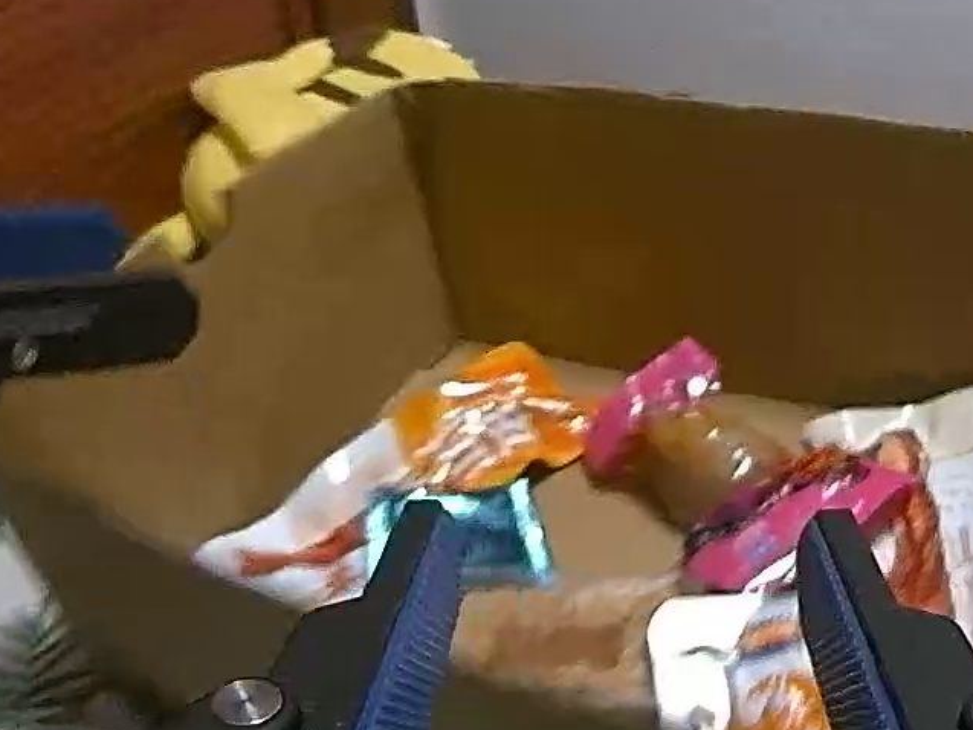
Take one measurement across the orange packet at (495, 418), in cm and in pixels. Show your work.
True span ≈ 6.6 cm
Edge pixels: (405, 450), (565, 394)
Span in the image = √((565 − 405)² + (450 − 394)²) = 170 px
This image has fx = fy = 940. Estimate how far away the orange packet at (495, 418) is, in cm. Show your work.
Distance = focal length × true span / span in the image = 940 × 6.6 / 170 = 36.5 cm
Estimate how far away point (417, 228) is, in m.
0.397
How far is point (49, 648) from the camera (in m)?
0.264
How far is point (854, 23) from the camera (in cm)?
176.5
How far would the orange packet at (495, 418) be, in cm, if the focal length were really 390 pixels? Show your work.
Distance = focal length × true span / span in the image = 390 × 6.6 / 170 = 15.1 cm
